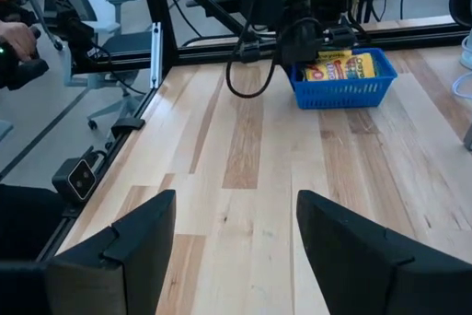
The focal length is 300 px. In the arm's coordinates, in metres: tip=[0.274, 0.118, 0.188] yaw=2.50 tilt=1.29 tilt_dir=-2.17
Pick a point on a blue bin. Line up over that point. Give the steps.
Blue bin: pixel (348, 93)
Spot straight below the gripper: below the picture
Error right in the picture ≈ 0.187 m
Error up in the picture ≈ 0.357 m
Picture right, in the arm's axes = (cos(yaw), sin(yaw)) = (cos(2.50), sin(2.50)) = (-0.801, 0.598)
Picture up, in the arm's axes = (-sin(yaw), cos(yaw)) = (-0.598, -0.801)
Move = error right × picture right + error up × picture up = 0.187 × (-0.801, 0.598) + 0.357 × (-0.598, -0.801) = (-0.363, -0.174) m
Goal = tip + move = (0.274, 0.118) + (-0.363, -0.174) = (-0.089, -0.056) m
Length of the move = √((-0.363)² + (-0.174)²) = 0.403 m
Lined up already (within 0.02 m)? 0.403 ≥ 0.02, so no
